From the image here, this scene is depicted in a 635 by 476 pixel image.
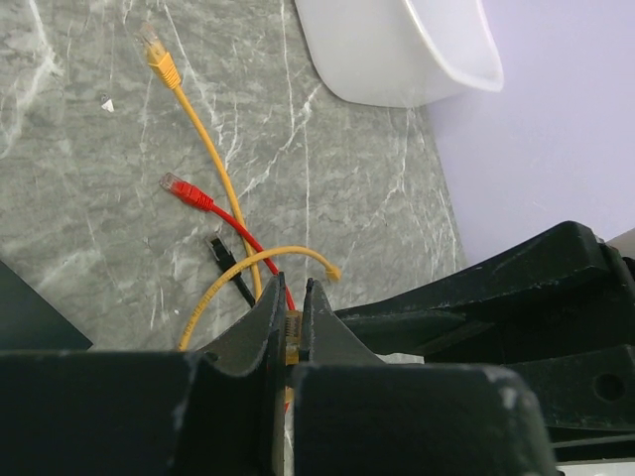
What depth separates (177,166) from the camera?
314 millimetres

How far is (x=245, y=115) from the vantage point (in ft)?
1.251

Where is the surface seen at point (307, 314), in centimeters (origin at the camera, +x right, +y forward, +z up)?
(-0.2, 10.4, -2.0)

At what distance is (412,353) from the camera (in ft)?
0.632

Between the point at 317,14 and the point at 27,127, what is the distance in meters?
0.337

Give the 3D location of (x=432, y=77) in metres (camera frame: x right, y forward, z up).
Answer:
(0.134, 0.447, 0.188)

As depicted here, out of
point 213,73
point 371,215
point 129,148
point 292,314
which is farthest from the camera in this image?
point 371,215

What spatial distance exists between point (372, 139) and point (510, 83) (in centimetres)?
30.7

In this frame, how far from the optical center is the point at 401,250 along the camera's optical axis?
0.559 m

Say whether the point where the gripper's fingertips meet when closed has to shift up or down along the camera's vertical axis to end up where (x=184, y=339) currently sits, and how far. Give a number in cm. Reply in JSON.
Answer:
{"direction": "down", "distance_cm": 5.3}

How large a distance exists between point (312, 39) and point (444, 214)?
0.387 meters

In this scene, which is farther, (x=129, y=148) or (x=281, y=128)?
(x=281, y=128)

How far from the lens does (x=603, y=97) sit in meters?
0.593

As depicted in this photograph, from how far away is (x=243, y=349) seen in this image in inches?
3.18

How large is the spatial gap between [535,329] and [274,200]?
282 mm

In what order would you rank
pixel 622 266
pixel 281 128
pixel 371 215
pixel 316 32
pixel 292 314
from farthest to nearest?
pixel 371 215, pixel 316 32, pixel 281 128, pixel 622 266, pixel 292 314

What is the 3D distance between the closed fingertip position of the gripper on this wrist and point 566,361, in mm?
90

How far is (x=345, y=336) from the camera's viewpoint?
0.295 ft

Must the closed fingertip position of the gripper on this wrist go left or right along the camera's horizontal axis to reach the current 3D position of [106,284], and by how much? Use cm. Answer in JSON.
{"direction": "left", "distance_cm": 13.4}

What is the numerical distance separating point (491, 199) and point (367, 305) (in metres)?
0.647

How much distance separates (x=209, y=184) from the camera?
0.335m

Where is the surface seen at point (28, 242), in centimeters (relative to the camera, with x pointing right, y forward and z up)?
(-17.2, 23.0, -0.1)

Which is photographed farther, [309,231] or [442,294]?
[309,231]

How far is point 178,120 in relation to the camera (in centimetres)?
32.3

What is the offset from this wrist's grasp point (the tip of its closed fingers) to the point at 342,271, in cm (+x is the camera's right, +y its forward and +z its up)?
(3.7, 30.1, -1.8)

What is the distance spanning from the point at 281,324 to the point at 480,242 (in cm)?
72.7
